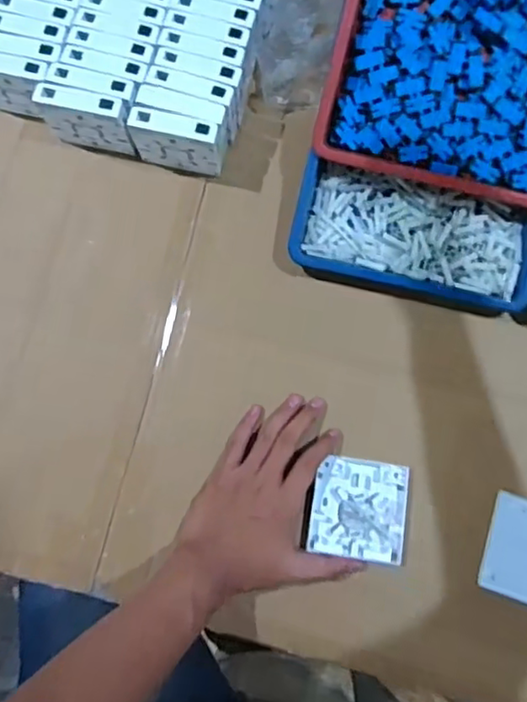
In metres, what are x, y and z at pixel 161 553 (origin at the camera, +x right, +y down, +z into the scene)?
(-0.096, 0.186, 0.602)

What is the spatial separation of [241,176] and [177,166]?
0.225 feet

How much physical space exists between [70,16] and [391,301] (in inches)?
16.67

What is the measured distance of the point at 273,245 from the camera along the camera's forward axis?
0.638 metres

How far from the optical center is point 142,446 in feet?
2.021

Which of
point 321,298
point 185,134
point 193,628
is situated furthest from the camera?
point 321,298

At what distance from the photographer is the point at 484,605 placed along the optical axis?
59.2cm

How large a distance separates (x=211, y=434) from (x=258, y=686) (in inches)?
20.74

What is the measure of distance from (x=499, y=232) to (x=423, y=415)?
19.7cm

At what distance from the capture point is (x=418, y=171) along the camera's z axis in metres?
0.590

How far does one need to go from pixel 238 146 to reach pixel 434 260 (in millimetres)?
239

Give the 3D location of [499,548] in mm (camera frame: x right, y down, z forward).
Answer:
(219, 179, 598)

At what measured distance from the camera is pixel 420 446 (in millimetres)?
614

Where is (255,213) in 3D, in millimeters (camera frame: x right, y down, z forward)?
(-8, -148, 641)

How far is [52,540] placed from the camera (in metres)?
0.613

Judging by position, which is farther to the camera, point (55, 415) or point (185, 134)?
point (55, 415)

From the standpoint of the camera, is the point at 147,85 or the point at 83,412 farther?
the point at 83,412

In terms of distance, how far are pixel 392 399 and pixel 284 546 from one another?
0.172 meters

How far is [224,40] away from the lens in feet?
1.868

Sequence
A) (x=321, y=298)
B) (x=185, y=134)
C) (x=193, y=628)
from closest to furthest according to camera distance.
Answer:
(x=193, y=628) → (x=185, y=134) → (x=321, y=298)

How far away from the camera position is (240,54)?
571mm

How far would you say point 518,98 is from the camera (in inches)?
21.92
